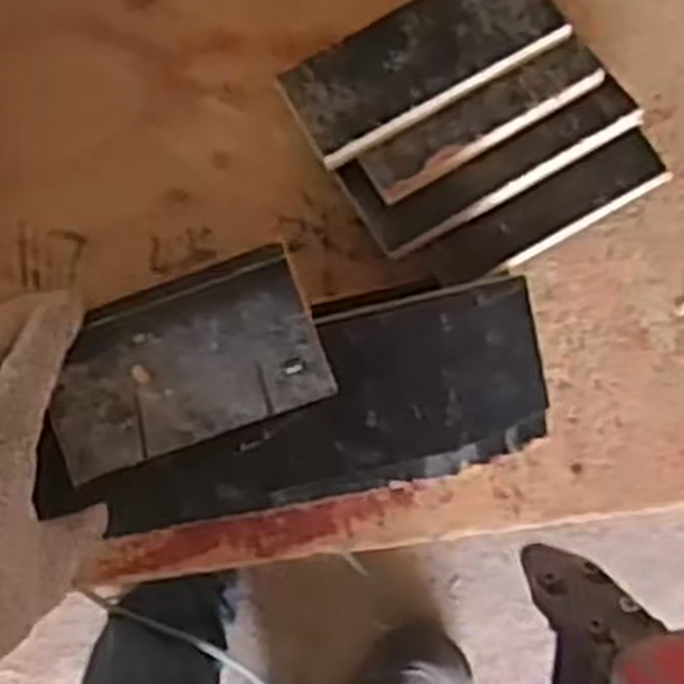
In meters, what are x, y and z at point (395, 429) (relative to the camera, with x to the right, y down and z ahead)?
(0.027, 0.046, 0.565)

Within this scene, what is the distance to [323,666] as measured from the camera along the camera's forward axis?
129.0cm

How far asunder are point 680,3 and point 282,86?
225mm

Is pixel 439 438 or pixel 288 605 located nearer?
pixel 439 438

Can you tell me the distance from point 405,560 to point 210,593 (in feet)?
0.838

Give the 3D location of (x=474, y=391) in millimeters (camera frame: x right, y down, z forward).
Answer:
(67, 26, 565)

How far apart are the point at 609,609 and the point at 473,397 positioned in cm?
15.3

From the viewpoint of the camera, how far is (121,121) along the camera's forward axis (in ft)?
1.930

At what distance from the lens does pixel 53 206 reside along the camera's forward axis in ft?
1.940

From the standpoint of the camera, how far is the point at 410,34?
1.952ft

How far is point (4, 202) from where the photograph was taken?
0.589 metres

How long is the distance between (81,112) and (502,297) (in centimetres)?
24.7

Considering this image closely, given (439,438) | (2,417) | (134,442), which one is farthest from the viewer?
(439,438)

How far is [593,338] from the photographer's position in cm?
63.2

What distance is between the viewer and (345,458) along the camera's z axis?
1.851ft

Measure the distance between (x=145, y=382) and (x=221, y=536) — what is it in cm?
19.6

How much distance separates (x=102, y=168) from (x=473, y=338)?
222 millimetres

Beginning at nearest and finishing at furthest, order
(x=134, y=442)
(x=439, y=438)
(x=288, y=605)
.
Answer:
(x=134, y=442) → (x=439, y=438) → (x=288, y=605)

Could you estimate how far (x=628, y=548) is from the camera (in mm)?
1329

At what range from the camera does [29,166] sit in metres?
0.587

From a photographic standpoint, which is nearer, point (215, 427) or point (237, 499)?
point (215, 427)

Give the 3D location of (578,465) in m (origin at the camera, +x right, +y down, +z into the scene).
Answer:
(0.136, 0.072, 0.639)

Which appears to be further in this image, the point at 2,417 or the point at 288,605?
the point at 288,605
